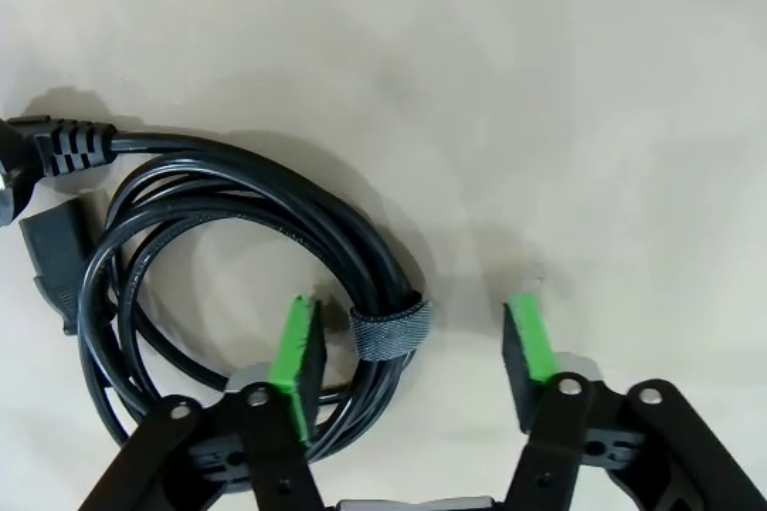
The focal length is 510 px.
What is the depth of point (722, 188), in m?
0.145
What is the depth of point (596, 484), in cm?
18.8
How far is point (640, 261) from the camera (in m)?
0.153
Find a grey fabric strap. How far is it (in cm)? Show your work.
Position in the image: (387, 331)
Edges: (353, 338), (428, 325)
Size in the image = sqrt((428 - 353)^2 + (338 - 325)^2) = 76 px
Real size: about 2.2 cm
Distance = focal length * real size / size in the image = 510 * 2.2 / 76 = 14.8 cm
